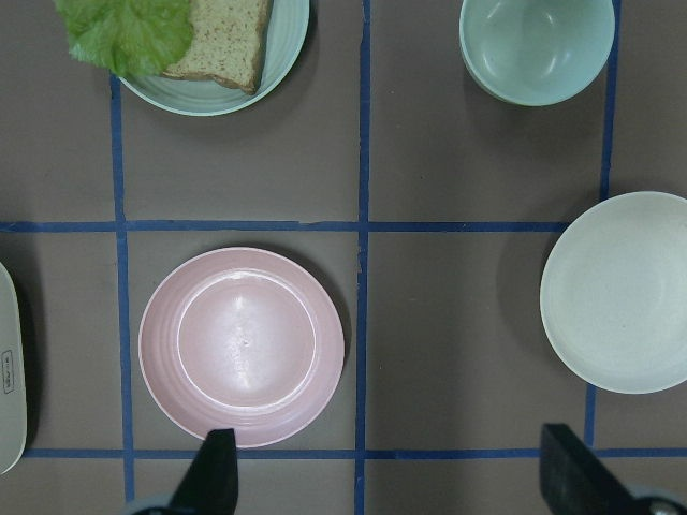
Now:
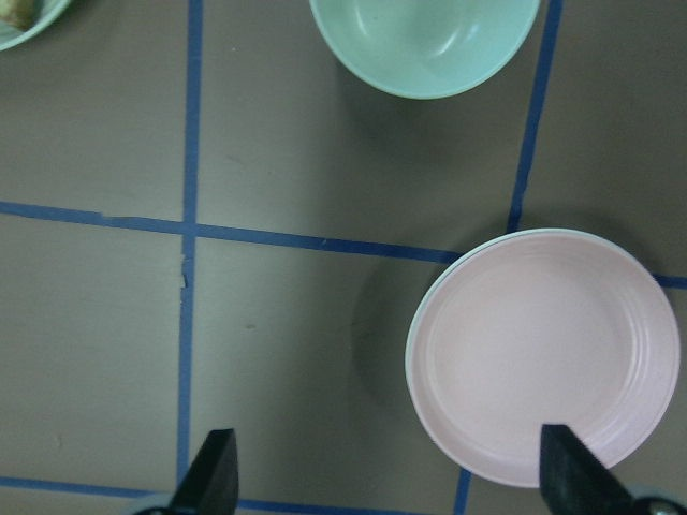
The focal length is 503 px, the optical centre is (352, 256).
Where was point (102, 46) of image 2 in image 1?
[300, 101]
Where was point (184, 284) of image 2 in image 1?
[360, 270]
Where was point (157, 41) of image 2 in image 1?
[338, 93]
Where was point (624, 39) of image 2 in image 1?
[665, 53]
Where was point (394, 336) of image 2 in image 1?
[524, 294]
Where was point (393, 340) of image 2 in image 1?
[524, 298]
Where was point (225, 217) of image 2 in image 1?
[390, 214]
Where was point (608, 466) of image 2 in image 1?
out of view
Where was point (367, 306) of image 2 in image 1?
[501, 272]
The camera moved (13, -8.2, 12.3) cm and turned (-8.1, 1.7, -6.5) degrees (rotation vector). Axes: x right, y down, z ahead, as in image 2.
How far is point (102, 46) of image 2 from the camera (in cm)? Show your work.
Same point in image 1: (300, 101)
Lens distortion: small
With the camera's turn undone = (300, 101) rotated by (8.1, -1.7, 6.5) degrees = (305, 12)
Parallax in x = 305 - 102 = 203 px
Pixels from centre = 305 - 352 = -47 px
Depth = (focal length * move right - pixels from centre * move ahead) / parallax = (503 * 13 - (-47) * 12.3) / 203 = (6539 - (-578.1)) / 203 = 7117.1 / 203 = 35.1 cm
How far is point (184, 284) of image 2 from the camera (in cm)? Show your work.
Same point in image 1: (360, 270)
Lens distortion: small
With the camera's turn undone = (360, 270) rotated by (8.1, -1.7, 6.5) degrees = (347, 199)
Parallax in x = 347 - 184 = 163 px
Pixels from centre = 347 - 352 = -5 px
Depth = (focal length * move right - pixels from centre * move ahead) / parallax = (503 * 13 - (-5) * 12.3) / 163 = (6539 - (-61.5)) / 163 = 6600.5 / 163 = 40.5 cm
